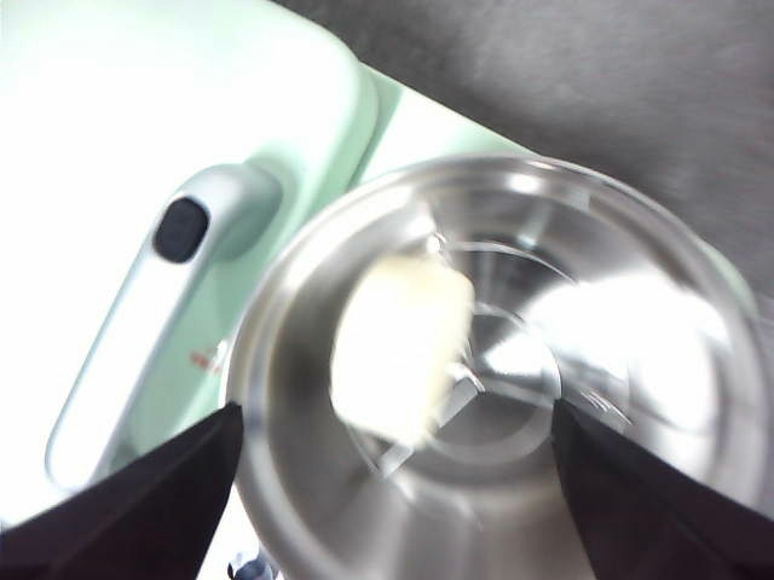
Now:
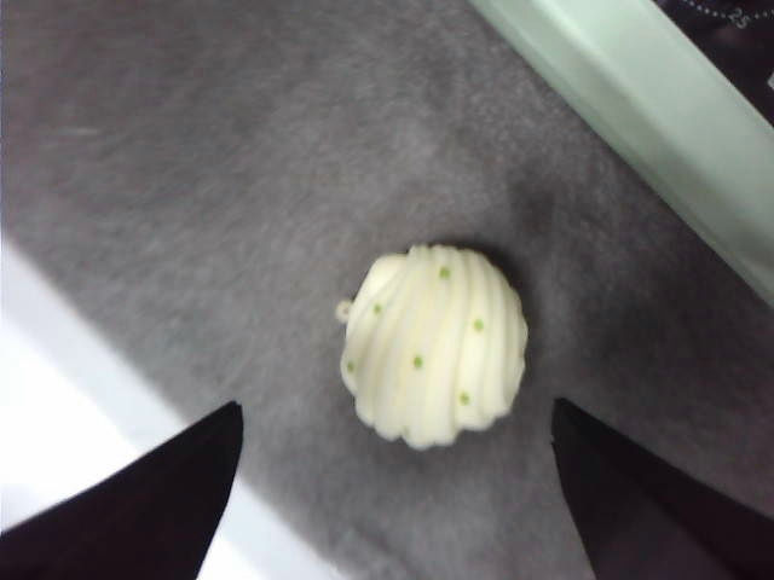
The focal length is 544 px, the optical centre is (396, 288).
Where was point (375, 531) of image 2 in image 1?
out of view
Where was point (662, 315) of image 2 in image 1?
out of view
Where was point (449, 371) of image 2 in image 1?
out of view
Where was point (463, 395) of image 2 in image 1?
out of view
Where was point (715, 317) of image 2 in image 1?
out of view
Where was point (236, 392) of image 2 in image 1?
out of view
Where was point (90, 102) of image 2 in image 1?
out of view
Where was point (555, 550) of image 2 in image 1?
out of view
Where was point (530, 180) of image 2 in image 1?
out of view
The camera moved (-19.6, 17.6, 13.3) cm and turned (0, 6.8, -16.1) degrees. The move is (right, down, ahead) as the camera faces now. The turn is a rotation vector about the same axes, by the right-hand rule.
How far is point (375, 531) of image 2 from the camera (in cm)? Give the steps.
In image 1: out of view, so can't triangulate
Estimated depth ≈ 17.6 cm
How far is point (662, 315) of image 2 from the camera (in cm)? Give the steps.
In image 1: out of view, so can't triangulate
Estimated depth ≈ 17.2 cm
